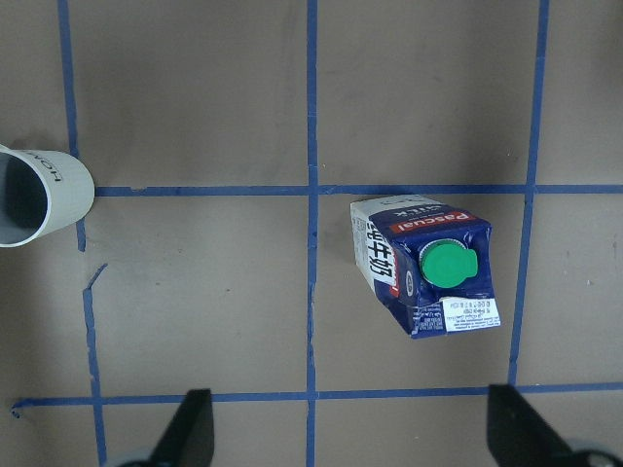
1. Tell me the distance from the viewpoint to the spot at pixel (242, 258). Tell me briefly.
19.4 in from the camera.
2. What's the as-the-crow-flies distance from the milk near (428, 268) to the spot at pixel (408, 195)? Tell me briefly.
I get 7.8 in.
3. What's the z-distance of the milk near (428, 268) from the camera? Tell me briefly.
It's 11.9 in away.
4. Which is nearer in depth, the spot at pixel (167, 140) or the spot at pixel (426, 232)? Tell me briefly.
Looks like the spot at pixel (426, 232).
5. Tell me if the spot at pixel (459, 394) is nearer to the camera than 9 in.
nope
